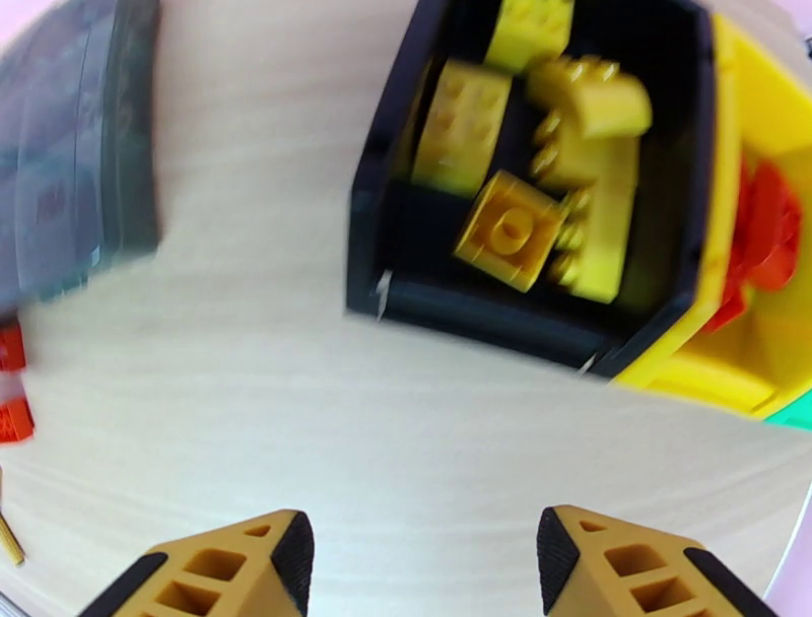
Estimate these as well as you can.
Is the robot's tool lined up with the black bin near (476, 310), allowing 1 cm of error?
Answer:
no
